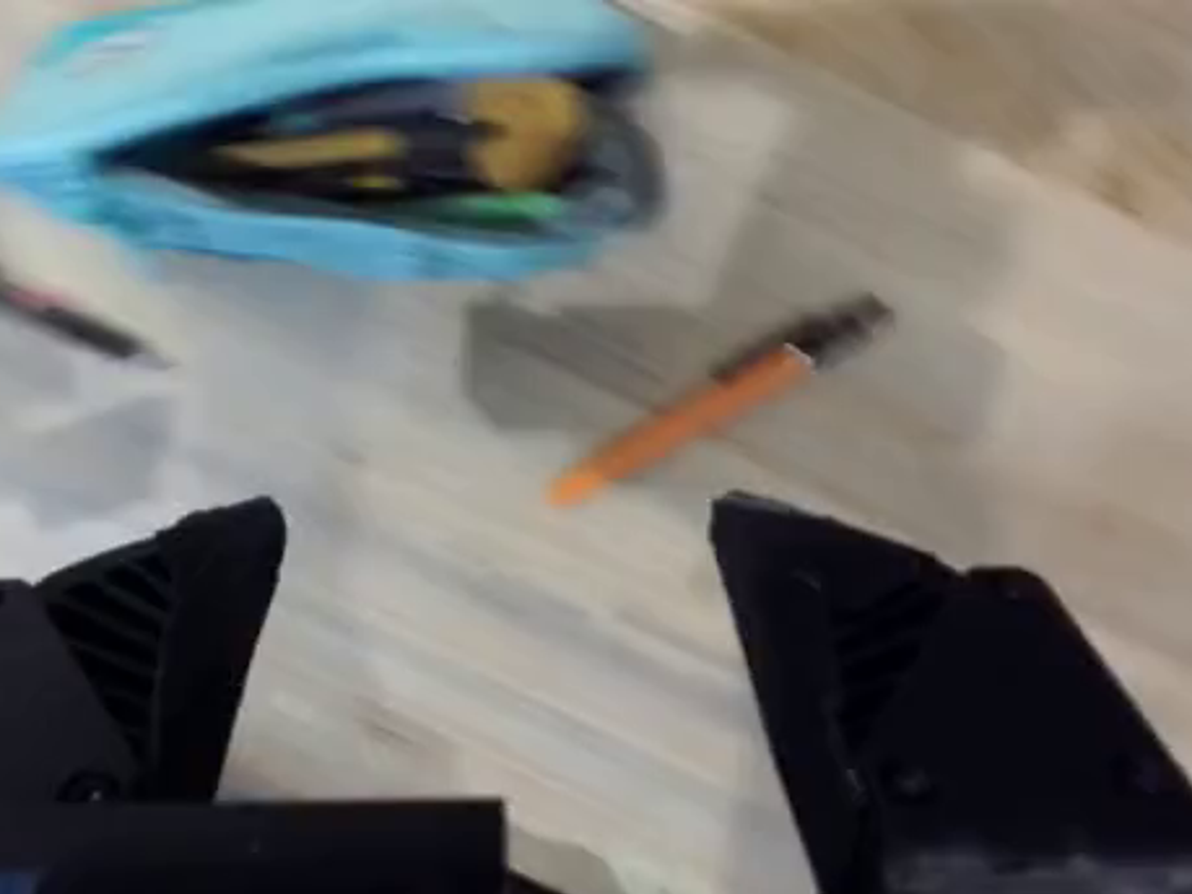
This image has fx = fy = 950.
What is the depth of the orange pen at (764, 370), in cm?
36.2
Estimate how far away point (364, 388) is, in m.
0.397
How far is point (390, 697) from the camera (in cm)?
44.9
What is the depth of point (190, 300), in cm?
39.9
